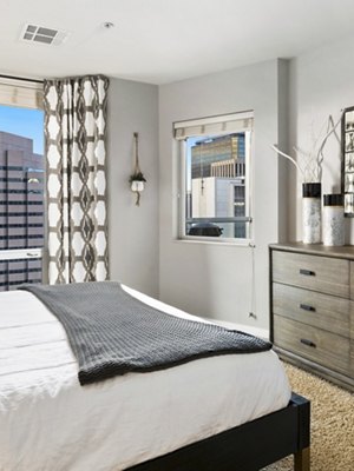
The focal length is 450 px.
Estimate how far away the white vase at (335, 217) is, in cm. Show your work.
Edges: (334, 193), (333, 246)
Actual size ≈ 38.2 cm
Size in the image = √((334 − 333)² + (246 − 193)²) = 53 px
Depth = focal length × actual size ÷ size in the image = 450 × 38.2 ÷ 53 = 324.3 cm
